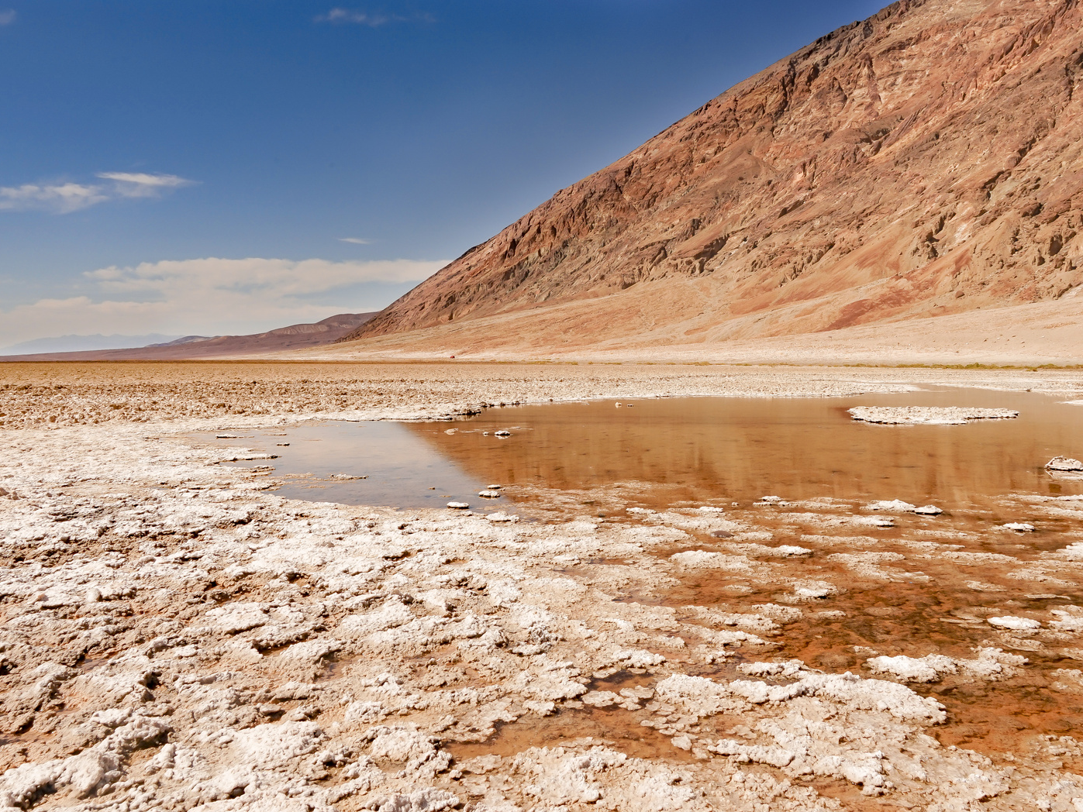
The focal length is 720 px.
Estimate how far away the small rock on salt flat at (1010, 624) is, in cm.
386.7
